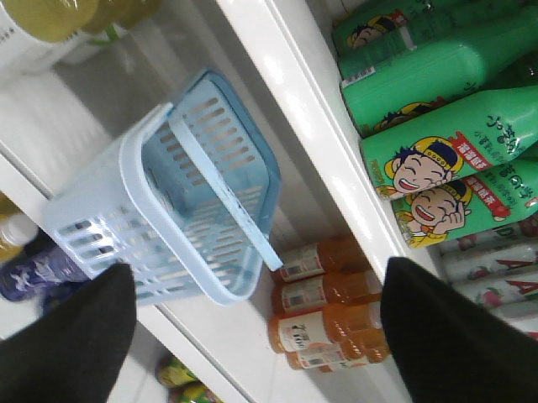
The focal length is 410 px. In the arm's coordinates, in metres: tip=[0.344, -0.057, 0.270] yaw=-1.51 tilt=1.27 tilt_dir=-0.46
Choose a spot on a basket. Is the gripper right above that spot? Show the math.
Basket: at (102, 218)
Spot straight below the gripper: left of the image
Gap right in the image ≈ 0.112 m
Gap up in the image ≈ 0.144 m
Image right, in the arm's axes = (cos(yaw), sin(yaw)) = (cos(-1.51), sin(-1.51)) = (0.061, -0.998)
Image up, in the arm's axes = (-sin(yaw), cos(yaw)) = (0.998, 0.061)
Move = gap right * image right + gap up * image up = 0.112 * (0.061, -0.998) + 0.144 * (0.998, 0.061) = (0.151, -0.103) m
Goal = tip + move = (0.344, -0.057) + (0.151, -0.103) = (0.495, -0.160) m
Length of the move = sqrt(0.151^2 + (-0.103)^2) = 0.183 m
Lined up (within 0.02 m)? 0.183 >= 0.02, so no
